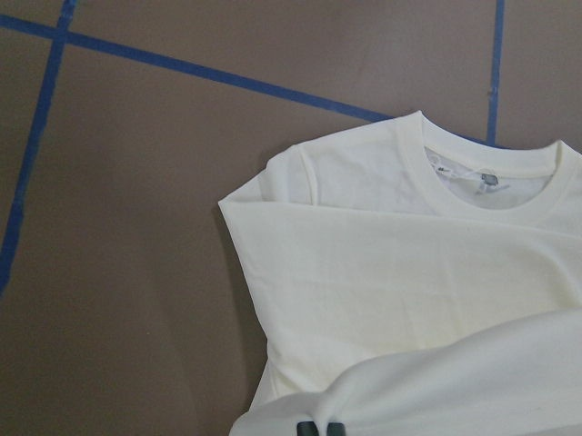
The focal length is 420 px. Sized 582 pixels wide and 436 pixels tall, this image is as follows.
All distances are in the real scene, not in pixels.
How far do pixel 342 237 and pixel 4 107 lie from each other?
29.2 cm

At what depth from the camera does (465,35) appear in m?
0.432

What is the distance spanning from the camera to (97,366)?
327 mm

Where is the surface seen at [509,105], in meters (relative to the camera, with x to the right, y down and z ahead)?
(0.226, -0.119, 0.438)

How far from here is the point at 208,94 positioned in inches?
14.30

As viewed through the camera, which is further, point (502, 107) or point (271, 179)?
point (502, 107)

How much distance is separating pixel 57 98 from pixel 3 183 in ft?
0.255

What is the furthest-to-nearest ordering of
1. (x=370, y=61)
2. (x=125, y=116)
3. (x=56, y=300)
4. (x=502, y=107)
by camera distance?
1. (x=502, y=107)
2. (x=370, y=61)
3. (x=125, y=116)
4. (x=56, y=300)

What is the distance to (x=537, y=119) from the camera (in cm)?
44.5

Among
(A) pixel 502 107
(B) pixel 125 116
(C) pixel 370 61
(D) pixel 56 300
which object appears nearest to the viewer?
(D) pixel 56 300

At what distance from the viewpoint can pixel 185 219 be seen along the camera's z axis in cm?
35.0

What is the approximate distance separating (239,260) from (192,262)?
0.039 meters

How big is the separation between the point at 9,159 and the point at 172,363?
0.665ft

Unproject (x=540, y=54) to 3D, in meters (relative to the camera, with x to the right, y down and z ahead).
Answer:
(0.269, -0.180, 0.454)

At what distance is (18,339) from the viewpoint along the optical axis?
0.314m

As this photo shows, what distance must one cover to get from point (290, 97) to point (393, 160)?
0.112m

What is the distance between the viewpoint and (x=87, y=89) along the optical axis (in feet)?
1.118

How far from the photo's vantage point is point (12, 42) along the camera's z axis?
33.1 centimetres

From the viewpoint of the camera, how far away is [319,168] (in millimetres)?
379

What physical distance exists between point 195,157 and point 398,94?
20.4 centimetres

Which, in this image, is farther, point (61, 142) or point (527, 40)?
point (527, 40)

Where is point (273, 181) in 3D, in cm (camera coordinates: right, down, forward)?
(-1.6, -3.4, 36.8)

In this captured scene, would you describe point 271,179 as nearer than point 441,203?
Yes
